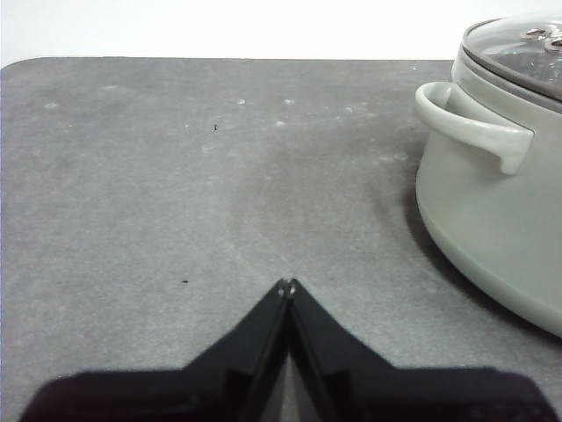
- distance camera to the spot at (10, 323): 24.0 centimeters
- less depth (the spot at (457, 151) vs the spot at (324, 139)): the spot at (457, 151)
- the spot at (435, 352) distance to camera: 23.3 centimeters
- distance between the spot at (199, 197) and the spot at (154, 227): 5.1 centimeters
